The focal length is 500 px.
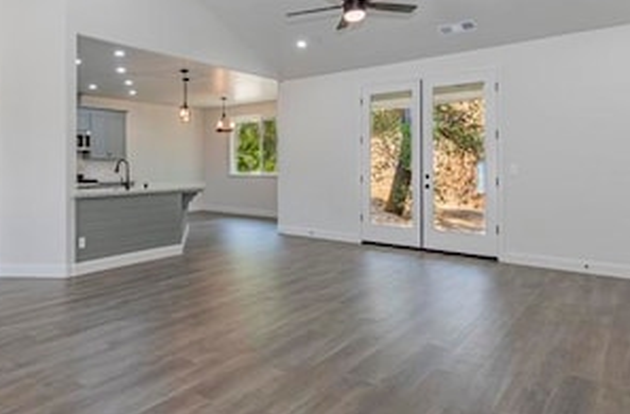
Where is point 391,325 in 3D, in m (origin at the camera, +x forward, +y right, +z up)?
(4.29, 0.53, -0.91)

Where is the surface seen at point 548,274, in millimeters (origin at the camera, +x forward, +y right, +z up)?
(6540, 2526, -707)

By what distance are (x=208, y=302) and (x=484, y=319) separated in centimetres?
232

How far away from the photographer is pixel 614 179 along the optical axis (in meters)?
6.57

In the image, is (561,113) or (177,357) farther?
(561,113)

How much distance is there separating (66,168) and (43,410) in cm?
316

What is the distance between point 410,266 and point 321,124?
3.01 m

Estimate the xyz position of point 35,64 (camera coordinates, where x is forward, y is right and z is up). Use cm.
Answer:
(470, -302, 153)

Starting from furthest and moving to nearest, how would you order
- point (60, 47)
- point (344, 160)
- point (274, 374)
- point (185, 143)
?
point (185, 143), point (344, 160), point (60, 47), point (274, 374)

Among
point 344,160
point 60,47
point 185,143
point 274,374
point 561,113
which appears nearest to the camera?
point 274,374

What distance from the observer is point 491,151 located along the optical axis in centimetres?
721

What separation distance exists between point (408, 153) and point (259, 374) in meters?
5.28

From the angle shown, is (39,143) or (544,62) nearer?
(39,143)

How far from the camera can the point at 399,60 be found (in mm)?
7632

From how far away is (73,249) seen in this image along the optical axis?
5.14m

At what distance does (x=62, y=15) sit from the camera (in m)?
4.74

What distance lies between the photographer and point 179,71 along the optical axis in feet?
24.4

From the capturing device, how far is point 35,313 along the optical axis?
3894 millimetres

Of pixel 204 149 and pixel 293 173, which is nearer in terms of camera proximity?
pixel 293 173

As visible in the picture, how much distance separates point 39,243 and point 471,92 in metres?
5.92

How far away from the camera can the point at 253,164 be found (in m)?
11.6

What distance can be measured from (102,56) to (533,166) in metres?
5.75

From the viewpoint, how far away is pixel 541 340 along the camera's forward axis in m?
4.21
